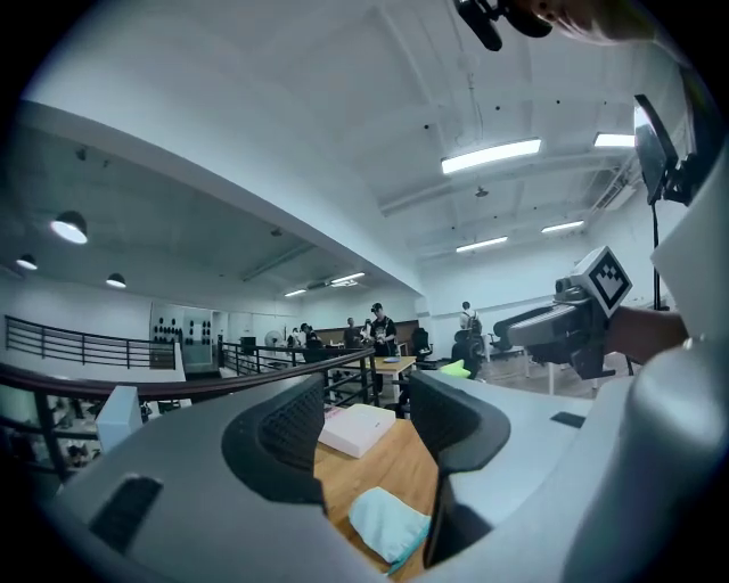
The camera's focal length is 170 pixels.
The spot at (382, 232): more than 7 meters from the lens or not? no
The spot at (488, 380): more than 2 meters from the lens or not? yes
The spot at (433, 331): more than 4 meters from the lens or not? yes
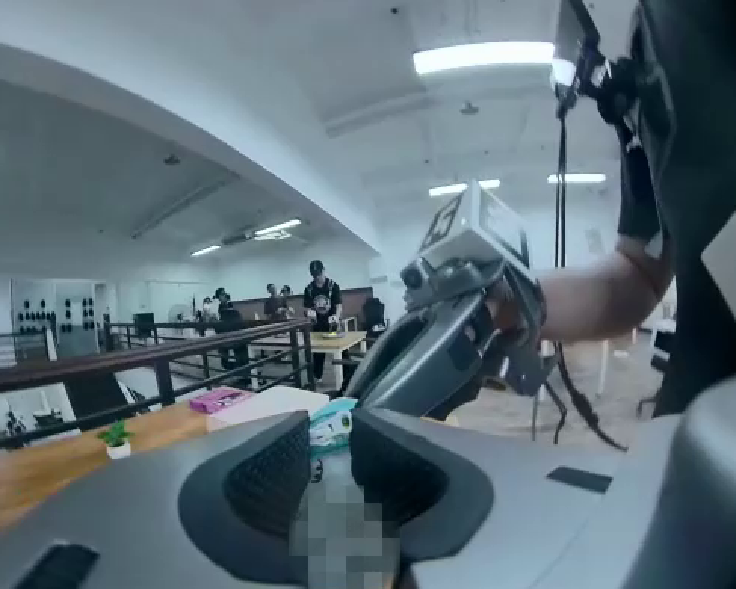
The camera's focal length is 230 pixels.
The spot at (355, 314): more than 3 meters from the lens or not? yes
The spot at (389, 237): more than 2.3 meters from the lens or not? yes
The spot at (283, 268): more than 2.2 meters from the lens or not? yes
